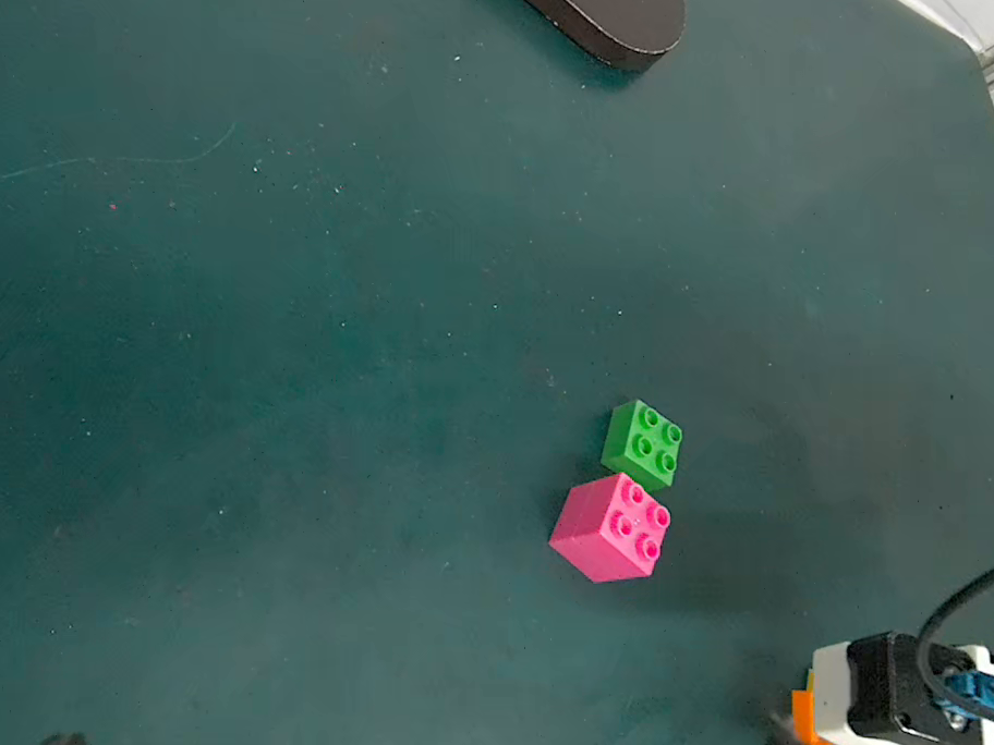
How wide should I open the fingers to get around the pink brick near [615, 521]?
Maybe 4.5 centimetres.
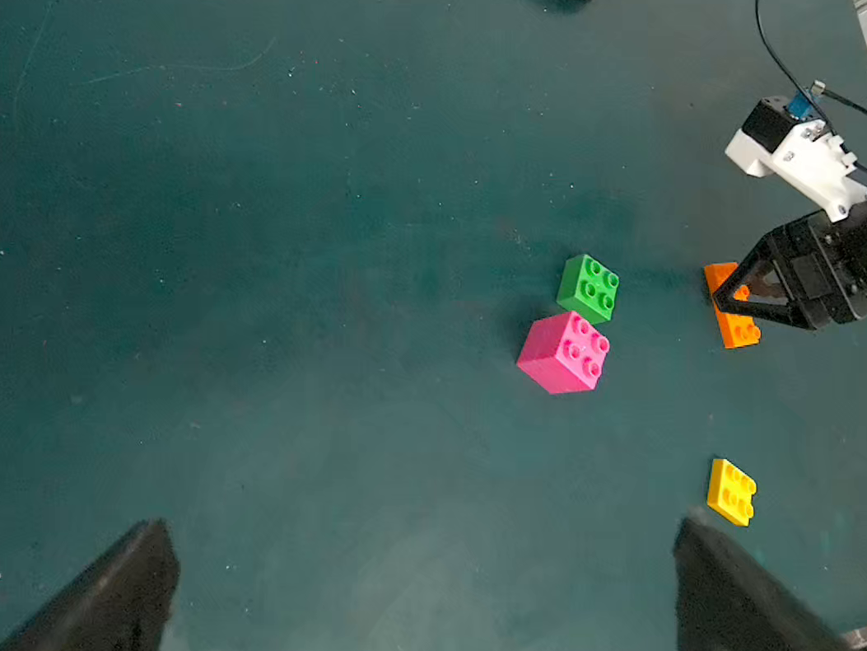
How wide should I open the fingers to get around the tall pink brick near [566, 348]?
Maybe 4.5 centimetres.
